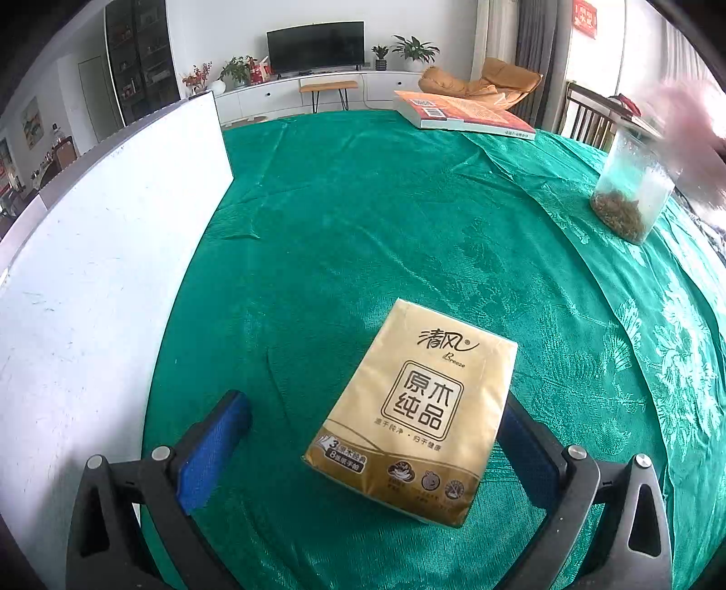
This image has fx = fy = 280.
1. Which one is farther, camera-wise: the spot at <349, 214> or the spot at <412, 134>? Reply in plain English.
I think the spot at <412, 134>.
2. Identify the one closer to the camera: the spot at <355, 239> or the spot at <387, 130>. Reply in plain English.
Should be the spot at <355, 239>.
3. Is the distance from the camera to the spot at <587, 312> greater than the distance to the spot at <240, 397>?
yes
